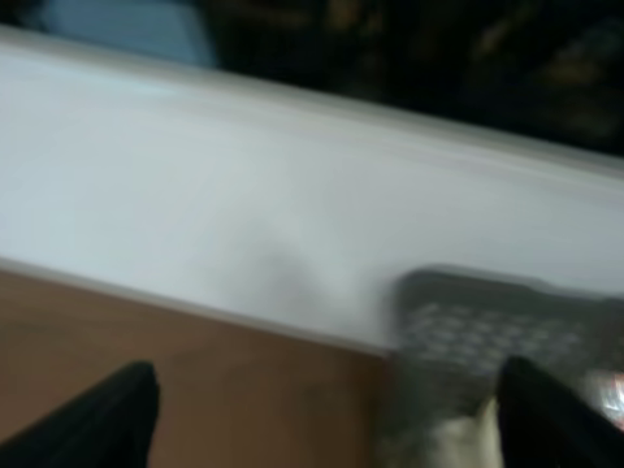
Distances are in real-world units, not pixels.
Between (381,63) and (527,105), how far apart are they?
6.94 inches

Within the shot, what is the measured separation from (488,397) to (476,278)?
21.4 centimetres

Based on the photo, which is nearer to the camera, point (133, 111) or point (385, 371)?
point (133, 111)

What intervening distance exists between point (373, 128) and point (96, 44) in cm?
35.2

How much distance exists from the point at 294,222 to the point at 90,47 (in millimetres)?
331

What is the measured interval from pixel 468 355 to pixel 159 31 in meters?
0.534

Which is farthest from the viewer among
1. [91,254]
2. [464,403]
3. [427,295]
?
[91,254]

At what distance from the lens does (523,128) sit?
506 mm

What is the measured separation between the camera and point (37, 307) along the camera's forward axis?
64.3 cm

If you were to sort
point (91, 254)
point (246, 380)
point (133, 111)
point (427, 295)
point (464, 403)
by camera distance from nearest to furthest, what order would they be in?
point (427, 295), point (133, 111), point (464, 403), point (246, 380), point (91, 254)

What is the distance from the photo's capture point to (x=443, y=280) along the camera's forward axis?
44.6cm

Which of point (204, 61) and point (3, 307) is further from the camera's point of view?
point (3, 307)

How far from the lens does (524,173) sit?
18.96 inches

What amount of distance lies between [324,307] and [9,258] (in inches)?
20.99

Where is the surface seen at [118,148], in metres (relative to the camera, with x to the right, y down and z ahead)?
(-0.246, -0.108, 0.531)

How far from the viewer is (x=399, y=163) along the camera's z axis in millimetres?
491

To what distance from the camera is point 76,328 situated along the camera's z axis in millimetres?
628

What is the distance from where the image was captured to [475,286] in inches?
17.70

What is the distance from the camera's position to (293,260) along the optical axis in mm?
606

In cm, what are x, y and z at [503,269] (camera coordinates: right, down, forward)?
(25.3, 4.7, 56.3)

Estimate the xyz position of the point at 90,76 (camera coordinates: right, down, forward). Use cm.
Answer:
(-25.6, -18.3, 48.0)

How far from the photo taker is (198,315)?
68.7 cm

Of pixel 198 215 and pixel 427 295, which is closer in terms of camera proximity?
pixel 427 295
